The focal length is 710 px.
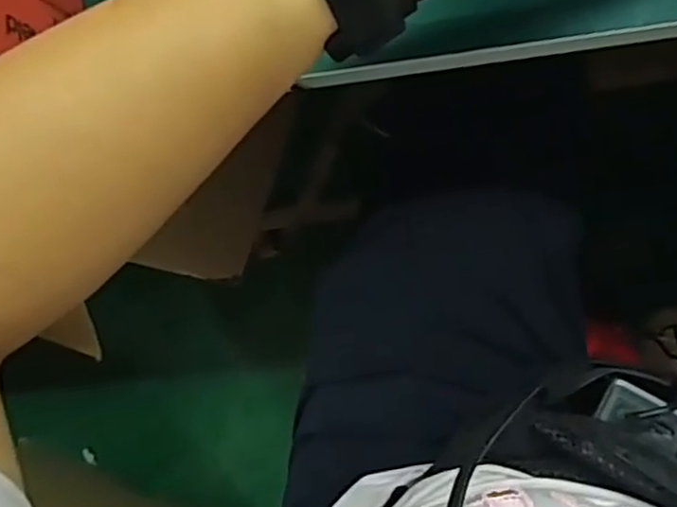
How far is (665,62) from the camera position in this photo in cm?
98.1

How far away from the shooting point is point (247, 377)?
1170 millimetres

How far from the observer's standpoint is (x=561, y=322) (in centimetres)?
49.8

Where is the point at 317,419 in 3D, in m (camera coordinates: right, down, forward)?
(-0.011, 0.116, 0.521)

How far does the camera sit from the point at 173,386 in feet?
3.794

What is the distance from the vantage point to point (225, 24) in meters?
0.224

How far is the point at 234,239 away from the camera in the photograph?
0.833 meters

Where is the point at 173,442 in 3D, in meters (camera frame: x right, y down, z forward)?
(-0.243, 0.283, 1.142)

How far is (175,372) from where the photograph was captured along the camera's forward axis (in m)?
1.160

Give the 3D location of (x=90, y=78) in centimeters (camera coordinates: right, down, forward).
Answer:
(-7.4, -5.5, 22.2)

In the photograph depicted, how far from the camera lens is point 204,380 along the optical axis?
3.825ft

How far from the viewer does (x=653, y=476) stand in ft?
1.167
